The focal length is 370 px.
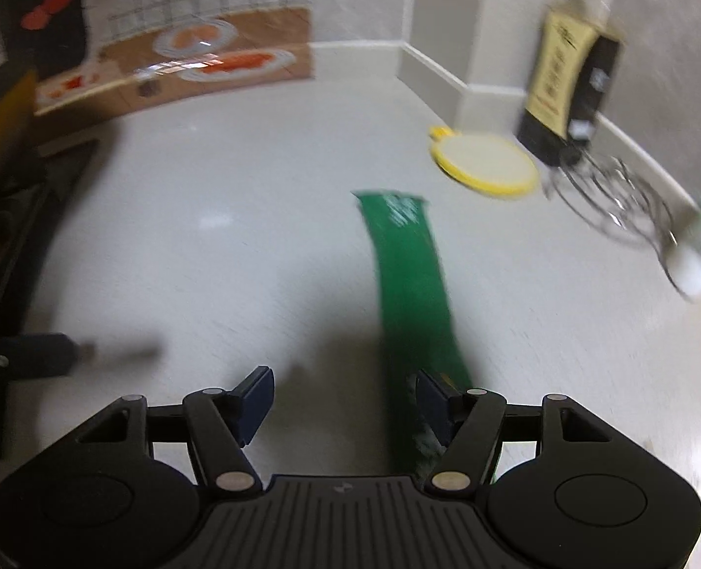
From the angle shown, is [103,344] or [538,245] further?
[538,245]

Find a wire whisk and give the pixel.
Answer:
[615,205]

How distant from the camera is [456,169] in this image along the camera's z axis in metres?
0.32

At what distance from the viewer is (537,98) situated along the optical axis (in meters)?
0.35

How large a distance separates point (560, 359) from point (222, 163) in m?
0.34

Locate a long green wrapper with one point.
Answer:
(408, 279)

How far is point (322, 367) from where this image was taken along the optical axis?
20.4cm

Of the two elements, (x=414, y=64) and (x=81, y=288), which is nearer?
(x=81, y=288)

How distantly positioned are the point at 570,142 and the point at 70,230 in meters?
0.53

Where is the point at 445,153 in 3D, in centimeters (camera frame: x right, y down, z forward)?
(9.4, -12.9, 33.6)

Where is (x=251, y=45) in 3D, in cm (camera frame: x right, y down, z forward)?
(-14.2, -34.8, 43.7)

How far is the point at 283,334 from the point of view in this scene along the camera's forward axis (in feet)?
0.71

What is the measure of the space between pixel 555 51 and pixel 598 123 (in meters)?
0.14

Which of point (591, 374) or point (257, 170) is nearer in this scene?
point (591, 374)

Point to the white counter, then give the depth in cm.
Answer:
(241, 230), 27.5 cm

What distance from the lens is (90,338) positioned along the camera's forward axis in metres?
0.20

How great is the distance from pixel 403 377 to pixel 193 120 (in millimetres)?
408

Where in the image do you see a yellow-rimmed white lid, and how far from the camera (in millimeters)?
(485,164), 330 millimeters

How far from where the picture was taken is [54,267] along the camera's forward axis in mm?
243

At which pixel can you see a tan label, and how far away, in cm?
(566, 88), 29.9 cm

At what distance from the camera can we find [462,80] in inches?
14.79

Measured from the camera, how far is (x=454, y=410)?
0.324ft
